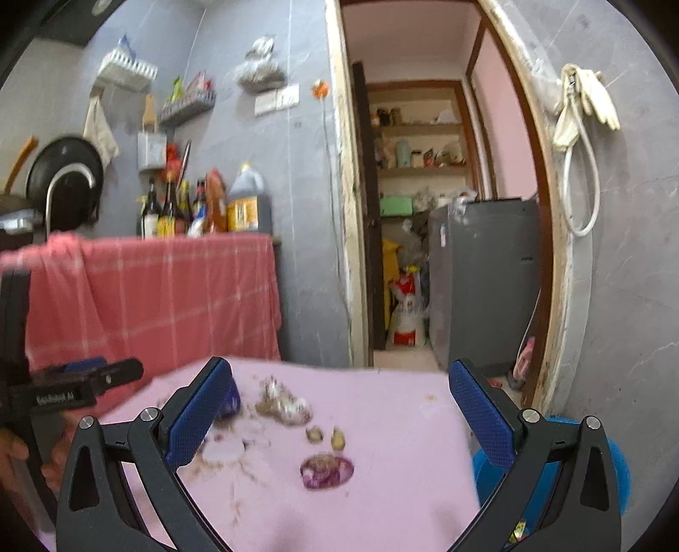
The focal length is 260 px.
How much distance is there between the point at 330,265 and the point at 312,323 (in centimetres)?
19.9

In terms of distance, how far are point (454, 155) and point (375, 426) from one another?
7.058 ft

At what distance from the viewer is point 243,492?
158 millimetres

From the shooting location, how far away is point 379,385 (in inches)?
13.83

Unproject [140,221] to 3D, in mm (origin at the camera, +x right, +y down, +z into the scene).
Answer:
(-693, -221, 711)

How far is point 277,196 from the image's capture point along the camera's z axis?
802 mm

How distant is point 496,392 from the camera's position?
0.246 ft

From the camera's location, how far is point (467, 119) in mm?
1599

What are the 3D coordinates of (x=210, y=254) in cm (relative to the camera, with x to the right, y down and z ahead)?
(-26.2, -5.9, 49.5)

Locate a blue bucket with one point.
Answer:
(622, 476)

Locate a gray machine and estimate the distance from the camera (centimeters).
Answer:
(479, 276), 103.1 centimeters

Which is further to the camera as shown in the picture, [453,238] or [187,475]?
[453,238]

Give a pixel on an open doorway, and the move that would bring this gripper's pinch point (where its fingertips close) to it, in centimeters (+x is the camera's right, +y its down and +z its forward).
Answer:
(407, 212), offset (49.8, -54.5, 163.6)

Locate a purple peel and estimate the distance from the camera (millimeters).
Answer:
[326, 469], 185 millimeters

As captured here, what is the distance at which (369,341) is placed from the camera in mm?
901

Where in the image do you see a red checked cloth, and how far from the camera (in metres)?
(169, 297), 0.393 metres

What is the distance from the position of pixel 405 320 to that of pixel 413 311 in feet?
0.258

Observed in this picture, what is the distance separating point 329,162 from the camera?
75.2 centimetres

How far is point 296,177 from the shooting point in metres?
0.779

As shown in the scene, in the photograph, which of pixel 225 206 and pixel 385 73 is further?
pixel 385 73

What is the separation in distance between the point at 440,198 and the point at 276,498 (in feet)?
6.655

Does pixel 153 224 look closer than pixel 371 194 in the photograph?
Yes
